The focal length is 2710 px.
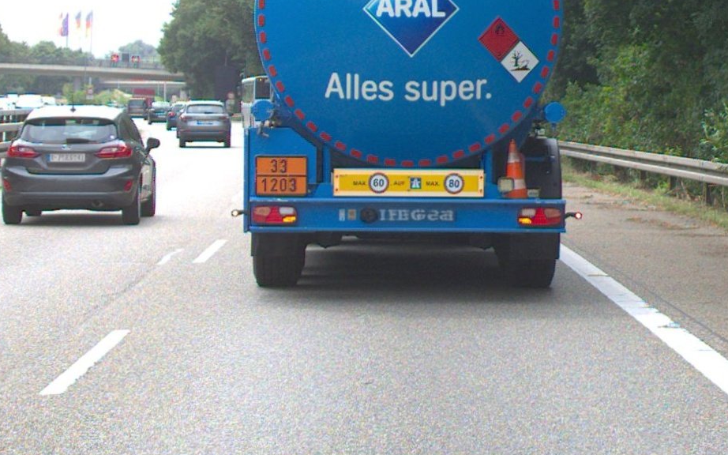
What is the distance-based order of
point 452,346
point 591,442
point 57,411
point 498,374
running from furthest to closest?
1. point 452,346
2. point 498,374
3. point 57,411
4. point 591,442

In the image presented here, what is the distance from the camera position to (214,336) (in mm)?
17782

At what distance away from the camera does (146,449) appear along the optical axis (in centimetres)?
1192

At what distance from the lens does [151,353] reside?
53.9 feet

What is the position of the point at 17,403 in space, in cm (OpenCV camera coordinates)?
(-174, 88, 1369)

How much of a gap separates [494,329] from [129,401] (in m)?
5.62

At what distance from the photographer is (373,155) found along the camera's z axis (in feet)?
66.2

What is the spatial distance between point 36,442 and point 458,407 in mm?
2438

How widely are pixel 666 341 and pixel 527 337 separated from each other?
92cm

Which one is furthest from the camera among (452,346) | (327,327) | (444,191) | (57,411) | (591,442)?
(444,191)

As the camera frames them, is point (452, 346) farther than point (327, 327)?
No

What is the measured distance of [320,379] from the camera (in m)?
15.0

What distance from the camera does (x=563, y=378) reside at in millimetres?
15138

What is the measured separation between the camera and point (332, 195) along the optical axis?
65.1 feet

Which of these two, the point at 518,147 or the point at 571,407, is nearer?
the point at 571,407

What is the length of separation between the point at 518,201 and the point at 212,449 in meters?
8.14

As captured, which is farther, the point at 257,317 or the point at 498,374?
the point at 257,317

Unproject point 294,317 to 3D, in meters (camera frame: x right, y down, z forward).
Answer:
(-0.50, 0.64, 19.40)

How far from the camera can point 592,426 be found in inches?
509

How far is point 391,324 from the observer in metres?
18.8

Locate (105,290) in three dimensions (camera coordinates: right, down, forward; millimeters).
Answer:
(-2078, 498, 21882)

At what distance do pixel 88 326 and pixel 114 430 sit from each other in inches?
233

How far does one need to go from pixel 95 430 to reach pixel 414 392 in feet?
7.29
